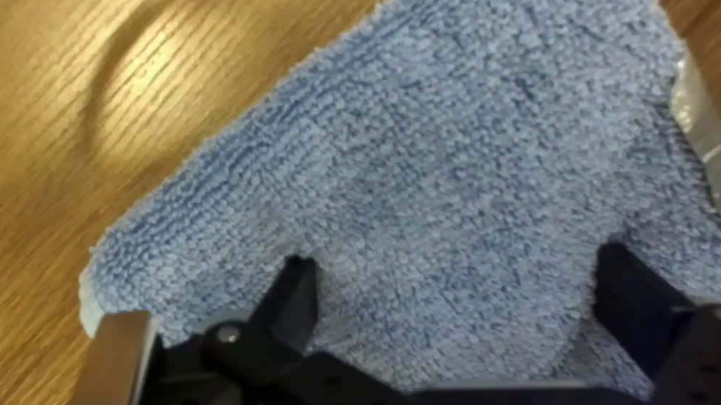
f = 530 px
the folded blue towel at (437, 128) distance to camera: 145 millimeters
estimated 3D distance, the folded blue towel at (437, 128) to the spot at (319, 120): 33 millimeters
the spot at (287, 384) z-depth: 92 millimeters
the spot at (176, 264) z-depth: 151 millimeters
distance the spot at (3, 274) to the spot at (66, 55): 70 millimeters
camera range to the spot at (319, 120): 146 millimeters
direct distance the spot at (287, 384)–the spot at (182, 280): 72 millimeters
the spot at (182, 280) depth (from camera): 152 millimeters
